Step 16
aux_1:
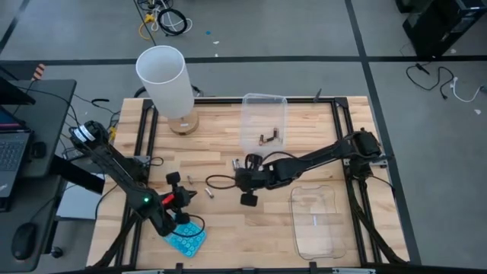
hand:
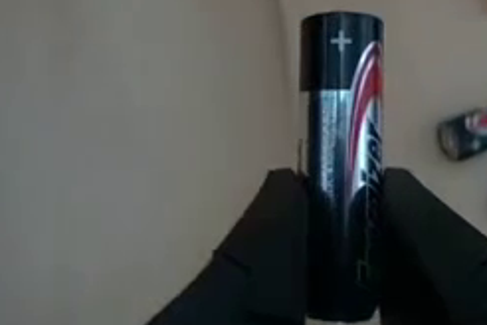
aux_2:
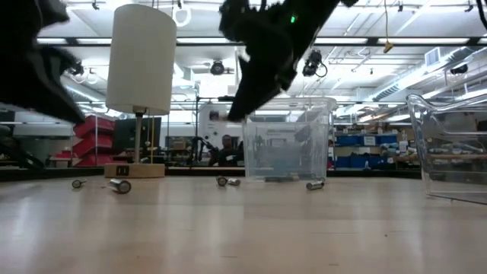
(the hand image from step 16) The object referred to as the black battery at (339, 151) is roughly 44 mm long.
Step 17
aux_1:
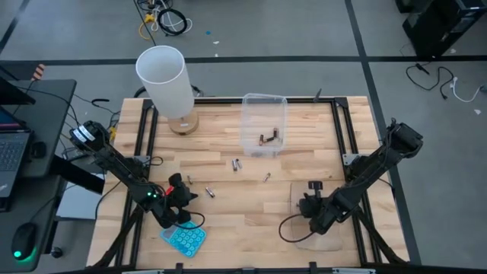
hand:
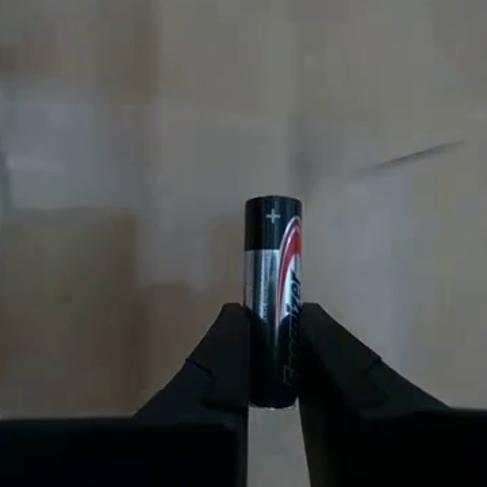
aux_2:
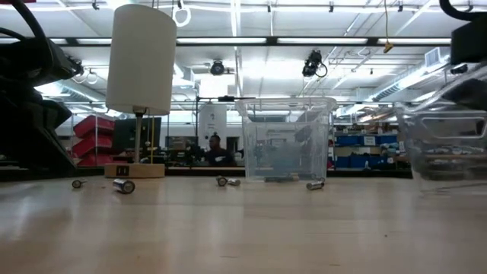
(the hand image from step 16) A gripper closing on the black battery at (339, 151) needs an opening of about 12 mm.
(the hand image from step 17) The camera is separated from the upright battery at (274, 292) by 93 mm.
